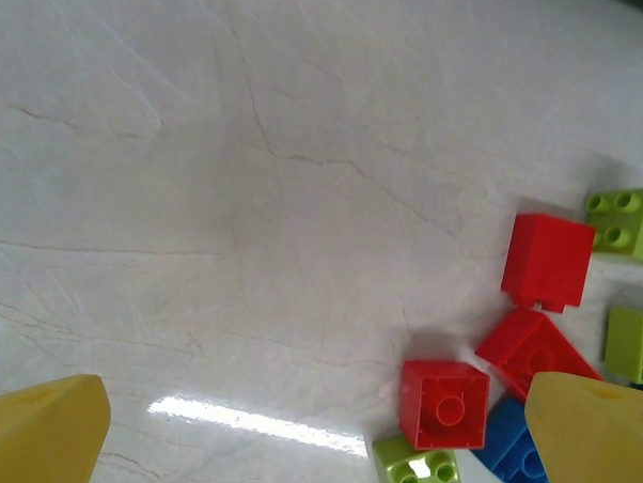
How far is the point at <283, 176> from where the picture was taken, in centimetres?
I'd say 18.4 cm.

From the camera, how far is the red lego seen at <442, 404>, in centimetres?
Estimated at 18.0 cm.

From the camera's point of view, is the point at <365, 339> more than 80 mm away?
Yes.

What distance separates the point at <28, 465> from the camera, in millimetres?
Depth: 69 mm.

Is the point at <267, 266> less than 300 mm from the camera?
Yes.

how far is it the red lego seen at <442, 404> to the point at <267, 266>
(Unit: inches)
~3.8 in

